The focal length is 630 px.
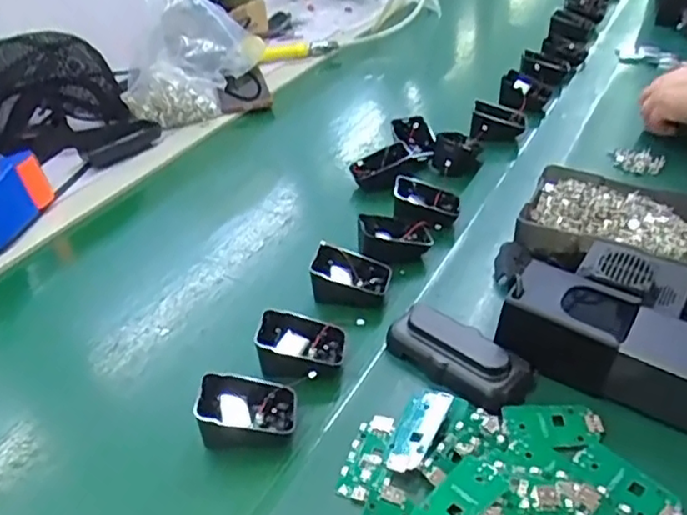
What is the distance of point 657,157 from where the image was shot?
73.1cm

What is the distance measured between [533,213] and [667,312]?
16.7cm

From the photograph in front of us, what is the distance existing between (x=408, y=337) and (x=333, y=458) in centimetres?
11.2

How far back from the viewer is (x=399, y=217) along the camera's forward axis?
638 mm

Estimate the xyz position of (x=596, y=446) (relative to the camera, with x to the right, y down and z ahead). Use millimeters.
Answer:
(165, 124, 425)

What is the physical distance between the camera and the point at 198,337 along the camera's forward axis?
0.547 metres

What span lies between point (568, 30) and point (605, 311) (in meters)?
0.825

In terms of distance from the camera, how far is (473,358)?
1.502 feet

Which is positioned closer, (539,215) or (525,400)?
(525,400)

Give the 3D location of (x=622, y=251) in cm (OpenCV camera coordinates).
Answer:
(22.2, -0.5, 51.9)

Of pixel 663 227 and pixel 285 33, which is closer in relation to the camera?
pixel 663 227

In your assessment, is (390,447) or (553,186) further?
(553,186)

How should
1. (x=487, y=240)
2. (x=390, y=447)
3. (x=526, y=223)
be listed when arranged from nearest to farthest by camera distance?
(x=390, y=447) → (x=526, y=223) → (x=487, y=240)

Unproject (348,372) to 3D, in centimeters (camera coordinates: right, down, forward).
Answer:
(0.4, 9.2, 51.1)

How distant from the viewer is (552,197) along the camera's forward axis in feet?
2.049

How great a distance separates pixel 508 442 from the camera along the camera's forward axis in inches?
16.84

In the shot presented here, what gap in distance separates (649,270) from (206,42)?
632 millimetres

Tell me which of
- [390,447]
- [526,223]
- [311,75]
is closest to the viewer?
[390,447]

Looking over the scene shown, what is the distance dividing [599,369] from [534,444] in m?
0.093

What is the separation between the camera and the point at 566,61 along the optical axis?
94.9 centimetres

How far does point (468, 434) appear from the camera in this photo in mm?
428

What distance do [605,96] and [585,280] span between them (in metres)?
0.533

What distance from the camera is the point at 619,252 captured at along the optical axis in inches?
20.14
